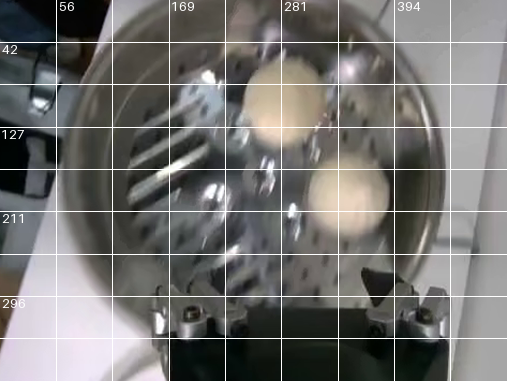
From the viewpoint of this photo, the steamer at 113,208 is 32 cm away.
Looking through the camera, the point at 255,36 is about 34 cm away.
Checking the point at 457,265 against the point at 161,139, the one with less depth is the point at 161,139.
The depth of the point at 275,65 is 32 cm.
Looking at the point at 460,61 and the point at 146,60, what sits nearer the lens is the point at 146,60.
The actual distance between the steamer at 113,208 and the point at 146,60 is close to 13 cm.
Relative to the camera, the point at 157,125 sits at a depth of 34 cm.
